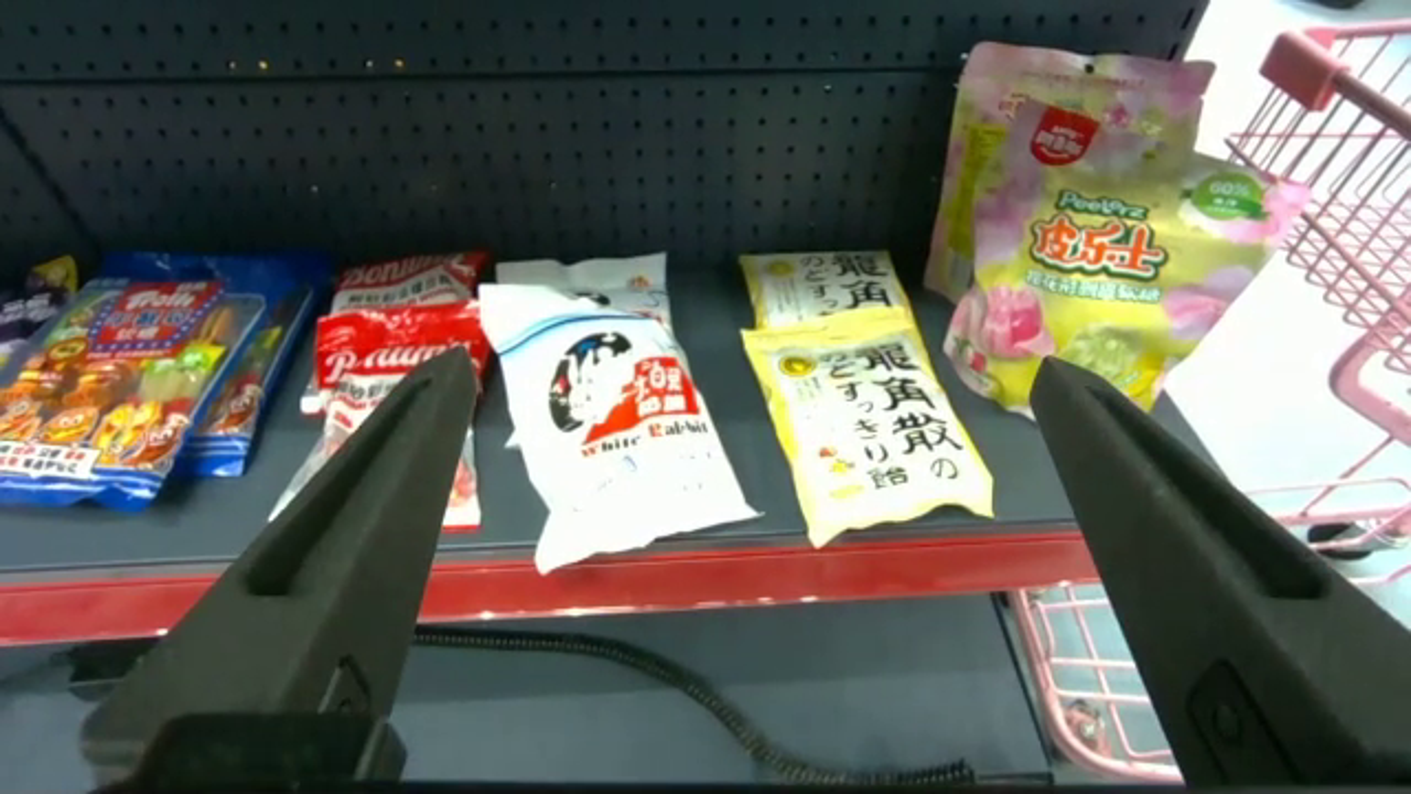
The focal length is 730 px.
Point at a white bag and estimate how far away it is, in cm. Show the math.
Pixel: (625, 453)
Endpoints: (516, 428), (691, 382)
Span in the image = √((691 - 516)² + (428 - 382)²) = 181 px
Physical span ≈ 10.0 cm
Depth = focal length × physical span / span in the image = 730 × 10.0 / 181 = 40.3 cm
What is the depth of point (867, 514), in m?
0.381
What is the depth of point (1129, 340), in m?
0.404
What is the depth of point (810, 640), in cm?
67.1
